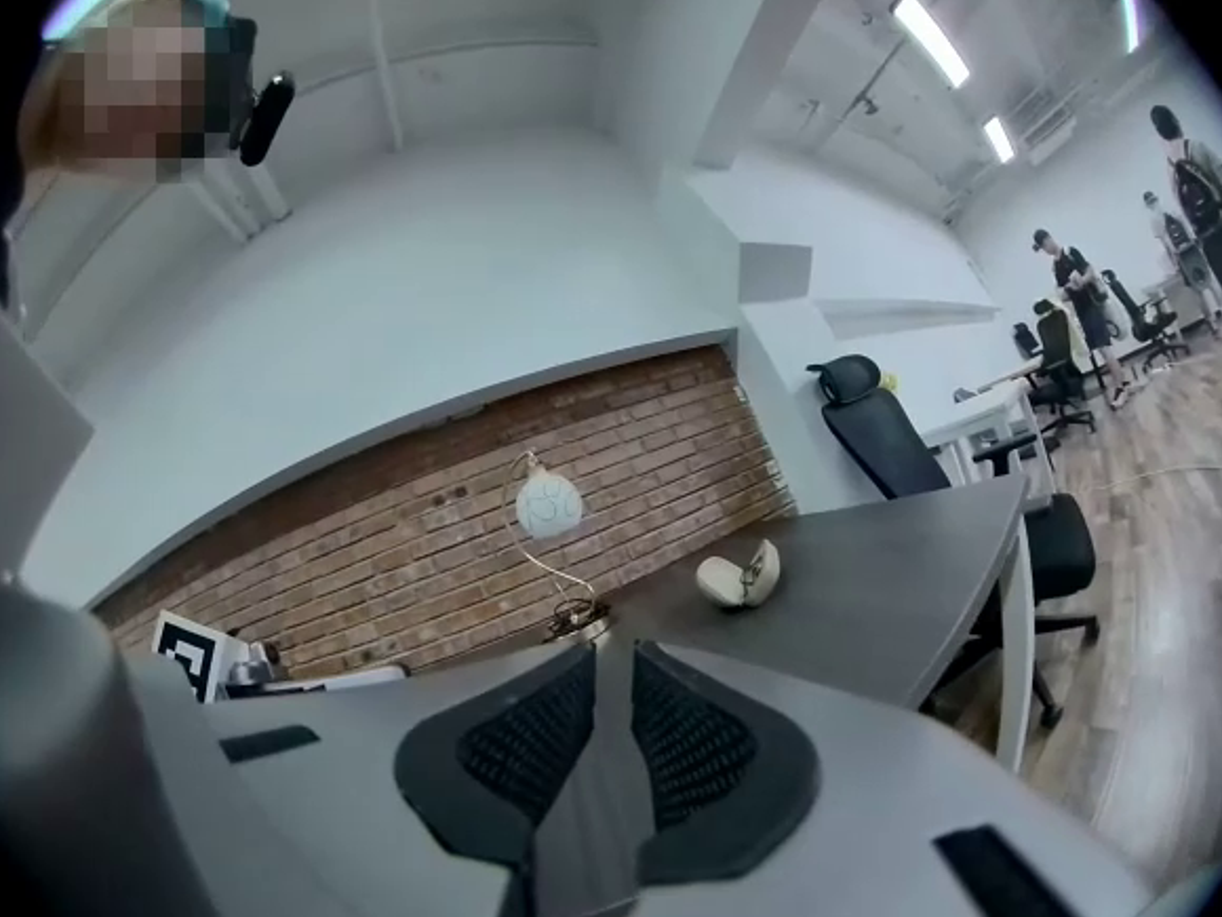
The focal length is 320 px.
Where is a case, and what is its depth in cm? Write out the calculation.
Position in the image: (738, 576)
Edges: (700, 591), (781, 567)
Size in the image = sqrt((781 - 700)**2 + (591 - 567)**2) = 84 px
Actual size ~ 12.4 cm
Distance from the camera = focal length * actual size / size in the image = 320 * 12.4 / 84 = 47.2 cm
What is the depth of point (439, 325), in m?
0.845
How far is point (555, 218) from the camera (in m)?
1.019
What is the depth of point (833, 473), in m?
0.944
